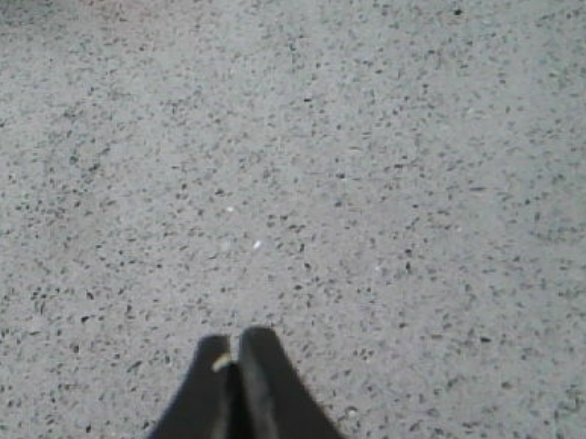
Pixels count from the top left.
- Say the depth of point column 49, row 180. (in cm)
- Estimated at 29.7 cm.
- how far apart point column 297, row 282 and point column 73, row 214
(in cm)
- My estimate is 9.6 cm.
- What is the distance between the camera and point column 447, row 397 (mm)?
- 222 mm or so.
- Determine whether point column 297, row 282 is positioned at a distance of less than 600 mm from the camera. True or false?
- true
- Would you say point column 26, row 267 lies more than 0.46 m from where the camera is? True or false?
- false
